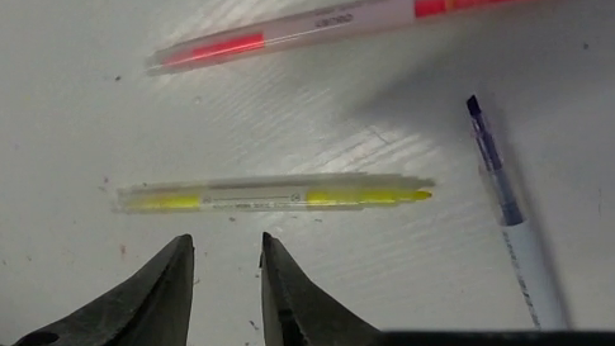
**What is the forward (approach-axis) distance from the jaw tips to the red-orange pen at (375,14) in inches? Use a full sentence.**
For the fingertips to be even with the red-orange pen at (375,14), the arm must advance 2.3in.

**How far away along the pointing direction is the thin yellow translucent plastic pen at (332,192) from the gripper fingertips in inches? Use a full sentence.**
The forward offset of the thin yellow translucent plastic pen at (332,192) from the gripper's fingertips along the tool axis is 1.7in.

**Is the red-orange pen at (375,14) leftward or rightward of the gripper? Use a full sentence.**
The lateral correction needed for the red-orange pen at (375,14) is to the right.

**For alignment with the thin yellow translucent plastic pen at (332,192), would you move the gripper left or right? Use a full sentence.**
The thin yellow translucent plastic pen at (332,192) lies to the gripper's right.

